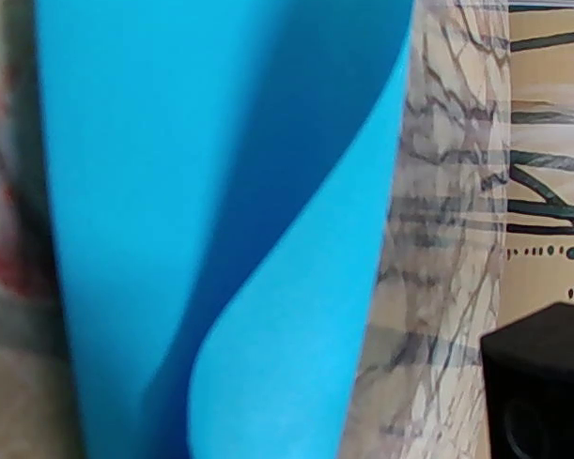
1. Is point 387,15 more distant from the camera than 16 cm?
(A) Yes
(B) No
B
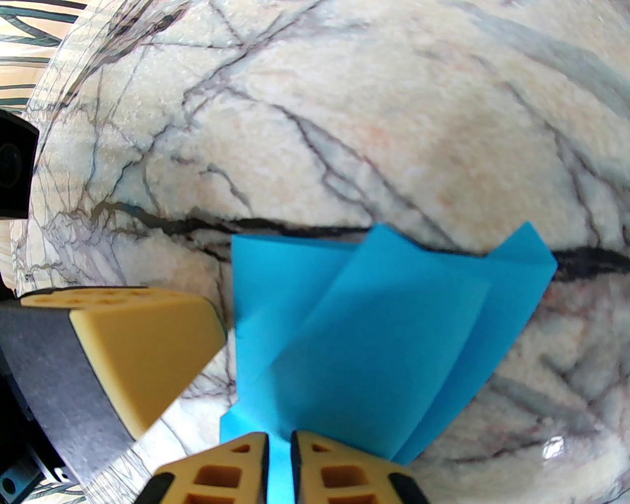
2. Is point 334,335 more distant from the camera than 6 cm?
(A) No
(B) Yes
B
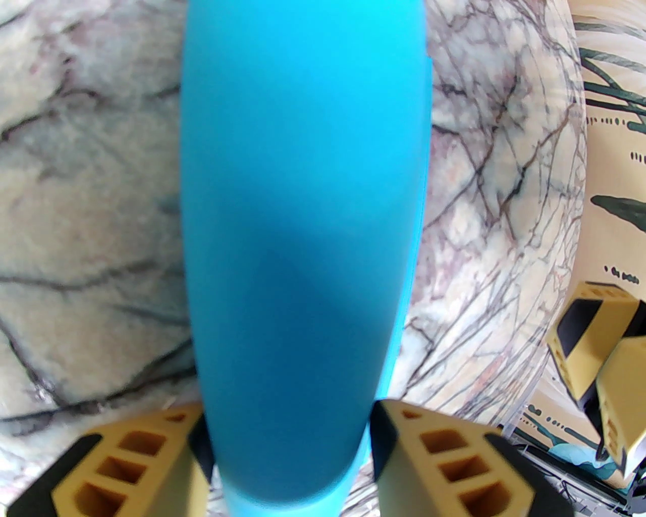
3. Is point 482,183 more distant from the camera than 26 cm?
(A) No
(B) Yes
A
